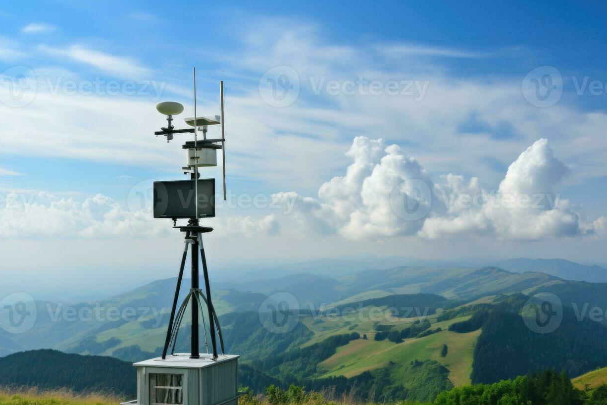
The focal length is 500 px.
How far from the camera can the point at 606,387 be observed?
53.7 metres

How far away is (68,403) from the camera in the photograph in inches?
632

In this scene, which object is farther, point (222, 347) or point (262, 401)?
point (262, 401)

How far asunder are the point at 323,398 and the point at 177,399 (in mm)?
7564

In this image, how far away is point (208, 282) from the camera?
1060 cm

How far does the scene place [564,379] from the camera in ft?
170

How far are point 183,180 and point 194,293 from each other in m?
2.61

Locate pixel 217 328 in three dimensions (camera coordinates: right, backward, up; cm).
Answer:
(-196, -1136, -287)

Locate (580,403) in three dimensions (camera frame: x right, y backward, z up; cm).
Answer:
(2965, -5222, -2150)

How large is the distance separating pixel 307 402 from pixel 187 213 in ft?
26.6

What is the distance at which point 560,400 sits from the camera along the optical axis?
48596 mm

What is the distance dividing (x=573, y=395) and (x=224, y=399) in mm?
53943

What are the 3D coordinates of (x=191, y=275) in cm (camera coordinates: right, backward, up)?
(-253, -1125, -165)

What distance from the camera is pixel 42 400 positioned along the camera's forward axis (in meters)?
16.3

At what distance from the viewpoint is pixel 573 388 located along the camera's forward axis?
53.9 metres

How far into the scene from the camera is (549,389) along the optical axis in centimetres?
4880

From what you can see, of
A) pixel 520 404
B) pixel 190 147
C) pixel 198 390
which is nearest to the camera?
pixel 198 390

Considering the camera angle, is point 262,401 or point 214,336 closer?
point 214,336

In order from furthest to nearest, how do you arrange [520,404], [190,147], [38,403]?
1. [520,404]
2. [38,403]
3. [190,147]

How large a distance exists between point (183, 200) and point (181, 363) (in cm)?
361

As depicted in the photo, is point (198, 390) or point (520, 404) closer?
point (198, 390)

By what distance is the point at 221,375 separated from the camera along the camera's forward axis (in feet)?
35.1

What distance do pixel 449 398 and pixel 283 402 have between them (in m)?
40.0
